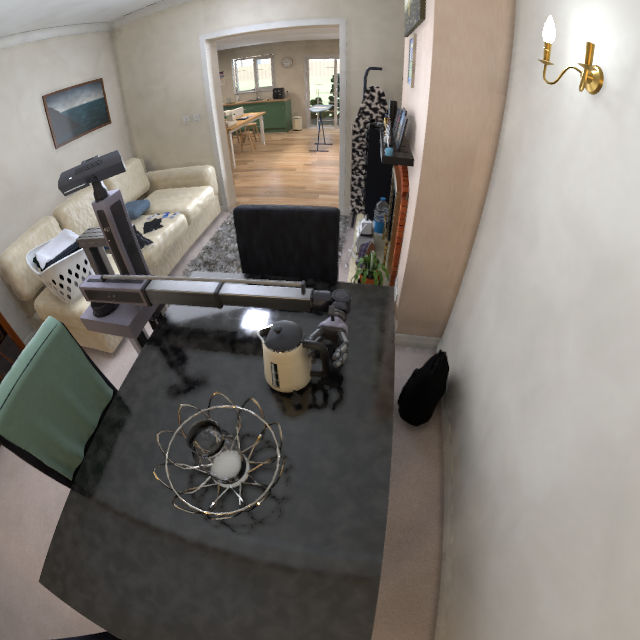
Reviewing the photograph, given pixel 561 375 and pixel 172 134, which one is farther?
pixel 172 134

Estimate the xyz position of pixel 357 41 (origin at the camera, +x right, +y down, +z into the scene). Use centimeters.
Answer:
(35.0, -260.1, 215.4)

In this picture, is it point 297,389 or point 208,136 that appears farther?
point 208,136

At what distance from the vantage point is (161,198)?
9.918 feet

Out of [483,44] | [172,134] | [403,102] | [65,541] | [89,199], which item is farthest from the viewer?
[172,134]

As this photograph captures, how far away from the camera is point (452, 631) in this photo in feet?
2.565

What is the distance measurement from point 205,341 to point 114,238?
57.1cm

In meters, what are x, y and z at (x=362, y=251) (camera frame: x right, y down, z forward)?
(0.313, -0.505, 2.295)

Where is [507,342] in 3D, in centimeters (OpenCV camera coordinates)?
(71.0, 8.5, 106.0)

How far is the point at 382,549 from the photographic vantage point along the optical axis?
649 millimetres

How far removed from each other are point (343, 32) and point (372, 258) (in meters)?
2.274

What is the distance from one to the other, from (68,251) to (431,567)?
2816 mm

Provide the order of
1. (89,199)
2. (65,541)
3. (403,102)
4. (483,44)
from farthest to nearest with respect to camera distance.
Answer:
(89,199)
(403,102)
(483,44)
(65,541)

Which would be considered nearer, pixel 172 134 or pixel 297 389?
pixel 297 389

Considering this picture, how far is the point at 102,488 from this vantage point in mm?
727

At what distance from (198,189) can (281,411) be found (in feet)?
9.832

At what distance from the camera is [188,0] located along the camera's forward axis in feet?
6.100

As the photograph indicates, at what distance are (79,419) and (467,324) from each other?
181.7 centimetres

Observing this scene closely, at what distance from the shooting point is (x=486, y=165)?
1221mm

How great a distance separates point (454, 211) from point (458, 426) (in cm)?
109.2

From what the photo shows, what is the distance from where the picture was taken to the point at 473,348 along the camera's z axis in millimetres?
1430

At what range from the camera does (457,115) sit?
109.3 cm

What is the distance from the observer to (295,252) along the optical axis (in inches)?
54.81
